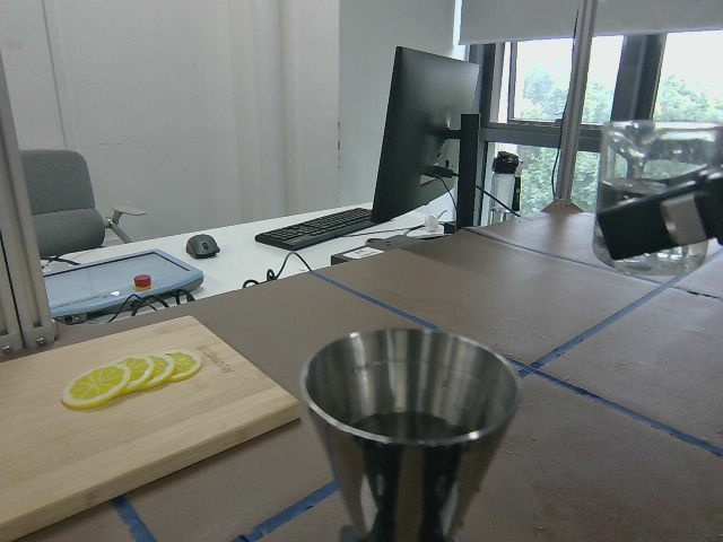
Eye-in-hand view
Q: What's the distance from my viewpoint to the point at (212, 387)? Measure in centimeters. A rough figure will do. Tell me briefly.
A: The point at (212, 387) is at a depth of 49 centimeters.
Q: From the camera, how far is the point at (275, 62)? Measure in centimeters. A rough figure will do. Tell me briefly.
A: Along the camera's viewing axis, the point at (275, 62) is 253 centimeters out.
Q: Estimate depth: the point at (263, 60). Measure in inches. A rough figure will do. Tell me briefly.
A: Along the camera's viewing axis, the point at (263, 60) is 98 inches out.
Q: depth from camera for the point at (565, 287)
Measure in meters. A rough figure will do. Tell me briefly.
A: Looking through the camera, the point at (565, 287) is about 0.80 meters away.
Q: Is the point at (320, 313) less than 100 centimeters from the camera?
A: Yes
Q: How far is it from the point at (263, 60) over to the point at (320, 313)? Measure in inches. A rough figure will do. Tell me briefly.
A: The Euclidean distance from the point at (263, 60) to the point at (320, 313) measures 84 inches.
